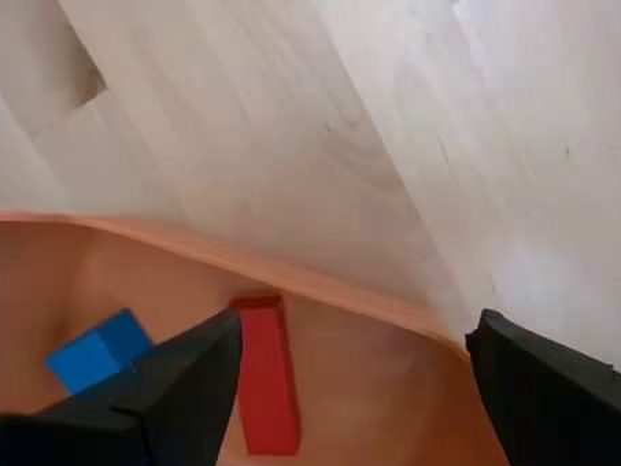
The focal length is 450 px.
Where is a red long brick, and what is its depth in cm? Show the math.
Location: (263, 373)
Edges: (254, 297), (275, 455)
Span in the image = √((275 − 254)² + (455 − 297)²) = 159 px
True span ≈ 7.9 cm
Depth = focal length × true span ÷ span in the image = 450 × 7.9 ÷ 159 = 22.4 cm
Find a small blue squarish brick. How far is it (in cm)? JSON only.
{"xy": [98, 352], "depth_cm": 19.0}
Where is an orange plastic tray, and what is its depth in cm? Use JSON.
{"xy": [15, 267], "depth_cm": 16.9}
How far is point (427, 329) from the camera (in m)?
0.15
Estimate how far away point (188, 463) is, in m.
0.07
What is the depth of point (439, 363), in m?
0.21
